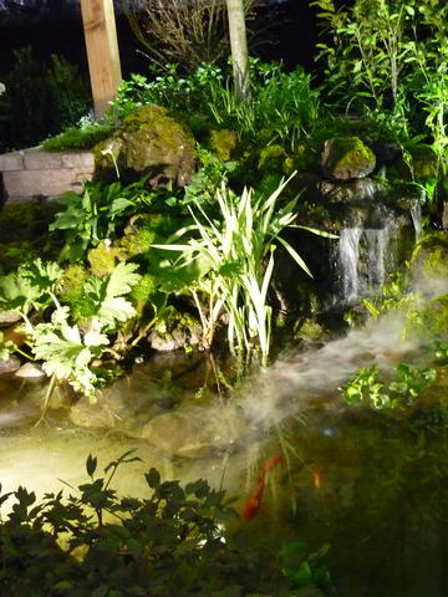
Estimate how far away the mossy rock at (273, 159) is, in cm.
400.8
